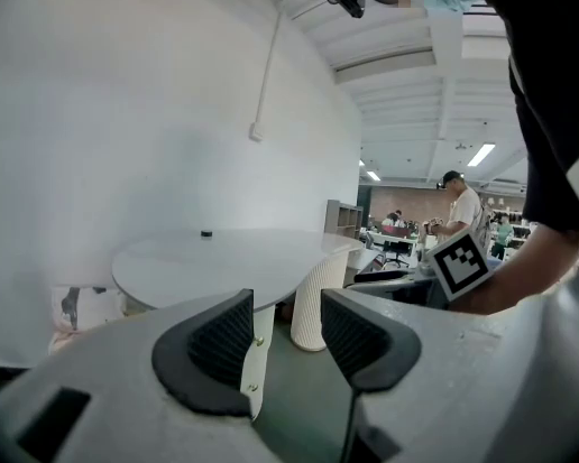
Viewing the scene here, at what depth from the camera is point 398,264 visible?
173.50 inches

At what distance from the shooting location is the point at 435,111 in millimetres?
1680

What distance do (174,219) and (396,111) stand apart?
3.18 meters

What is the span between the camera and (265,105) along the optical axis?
0.89 metres

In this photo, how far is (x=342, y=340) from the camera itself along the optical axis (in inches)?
3.74

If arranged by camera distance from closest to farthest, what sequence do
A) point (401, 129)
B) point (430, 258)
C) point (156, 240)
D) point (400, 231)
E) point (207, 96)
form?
point (430, 258) < point (156, 240) < point (207, 96) < point (401, 129) < point (400, 231)

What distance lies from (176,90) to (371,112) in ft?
9.41

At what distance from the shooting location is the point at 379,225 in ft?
14.49

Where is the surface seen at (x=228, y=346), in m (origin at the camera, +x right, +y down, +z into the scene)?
(-0.036, 0.071, 0.091)

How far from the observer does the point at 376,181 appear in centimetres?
567.0

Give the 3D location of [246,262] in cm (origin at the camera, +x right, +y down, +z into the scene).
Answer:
(-12.2, 9.0, 47.2)

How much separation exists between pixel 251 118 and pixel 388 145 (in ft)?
12.39

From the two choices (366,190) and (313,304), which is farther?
(366,190)

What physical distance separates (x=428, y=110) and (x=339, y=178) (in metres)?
1.93

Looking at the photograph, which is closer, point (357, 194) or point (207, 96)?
point (207, 96)

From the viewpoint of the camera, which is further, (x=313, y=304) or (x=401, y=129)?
(x=401, y=129)

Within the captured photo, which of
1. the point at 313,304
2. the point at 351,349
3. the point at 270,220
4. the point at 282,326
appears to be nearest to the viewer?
the point at 351,349

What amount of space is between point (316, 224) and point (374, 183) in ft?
17.27

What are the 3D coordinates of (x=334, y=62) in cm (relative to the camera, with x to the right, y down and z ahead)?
(52.5, -190.9, 133.3)

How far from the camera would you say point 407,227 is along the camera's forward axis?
373.7cm

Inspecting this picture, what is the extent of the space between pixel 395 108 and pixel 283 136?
225.0 cm

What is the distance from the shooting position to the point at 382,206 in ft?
19.41

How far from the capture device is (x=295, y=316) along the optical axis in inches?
43.10
